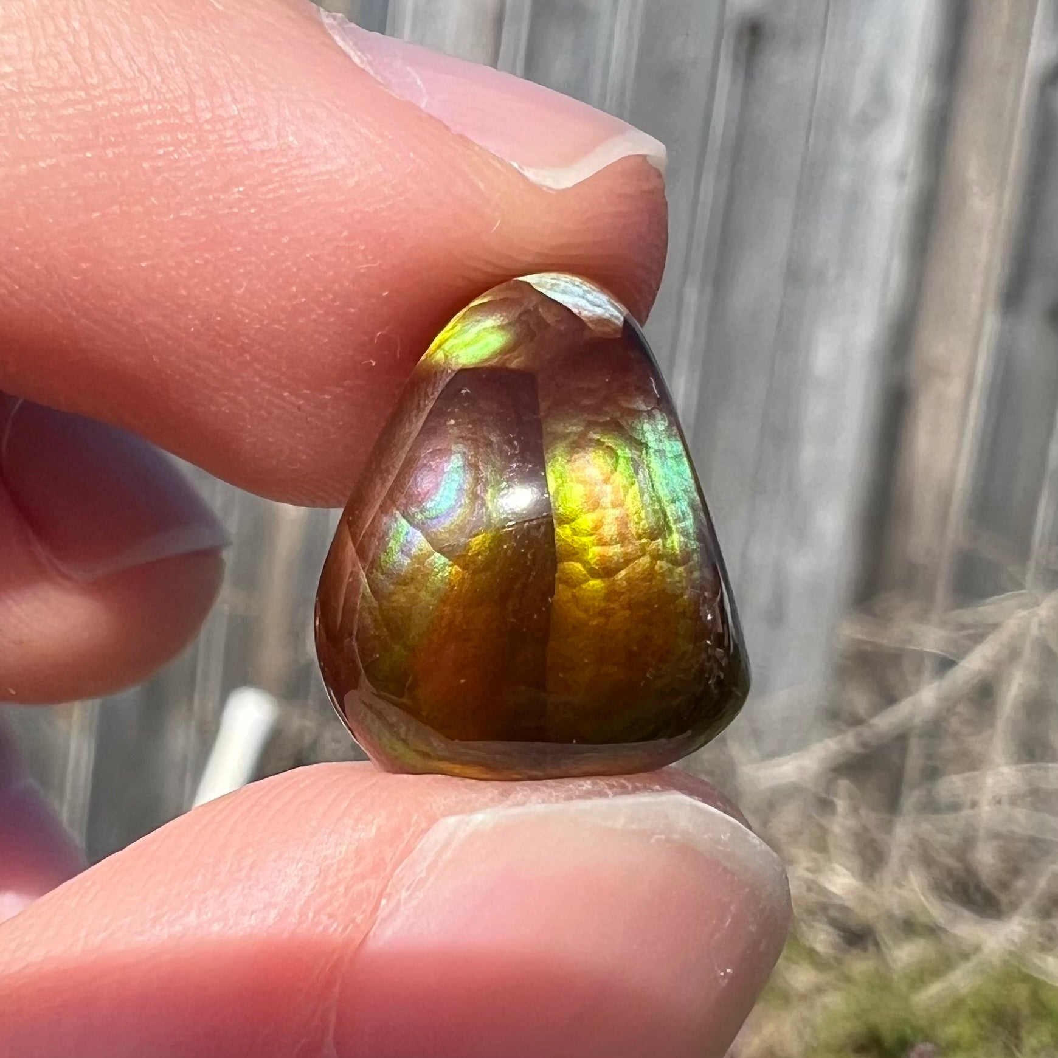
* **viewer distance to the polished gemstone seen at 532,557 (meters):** 0.054
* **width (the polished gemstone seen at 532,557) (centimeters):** 1.3
